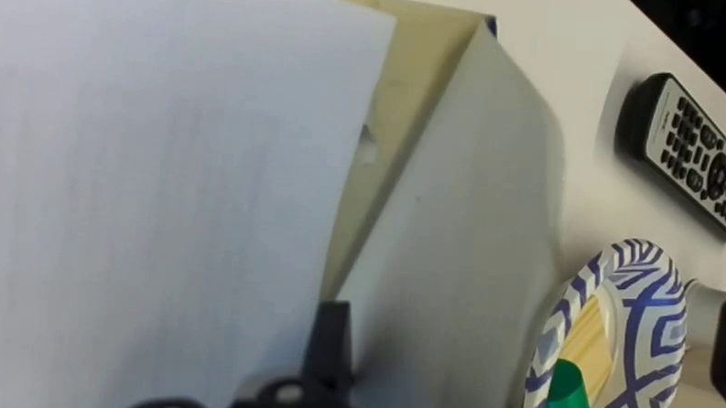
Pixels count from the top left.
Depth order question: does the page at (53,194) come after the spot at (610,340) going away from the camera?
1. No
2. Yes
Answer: 1.
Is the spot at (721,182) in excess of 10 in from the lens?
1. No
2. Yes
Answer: 2.
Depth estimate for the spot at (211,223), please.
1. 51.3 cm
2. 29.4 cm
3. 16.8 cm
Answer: 3.
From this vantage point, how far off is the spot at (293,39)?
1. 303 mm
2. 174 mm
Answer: 2.
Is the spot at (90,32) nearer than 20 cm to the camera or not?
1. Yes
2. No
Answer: 1.
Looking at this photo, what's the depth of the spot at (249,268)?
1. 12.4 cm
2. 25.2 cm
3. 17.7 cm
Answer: 3.
